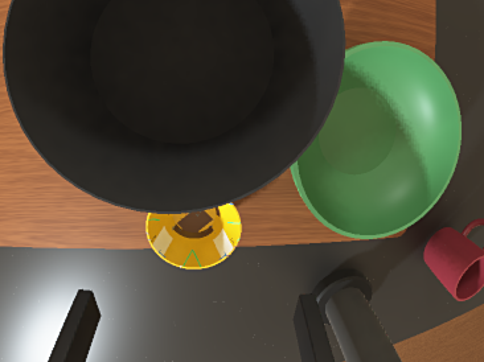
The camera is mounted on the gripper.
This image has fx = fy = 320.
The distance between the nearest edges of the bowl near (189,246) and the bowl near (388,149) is 6.1 centimetres.
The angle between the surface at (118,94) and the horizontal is 0°.
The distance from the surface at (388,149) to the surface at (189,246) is 25.1 centimetres.
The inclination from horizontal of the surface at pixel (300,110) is 86°.
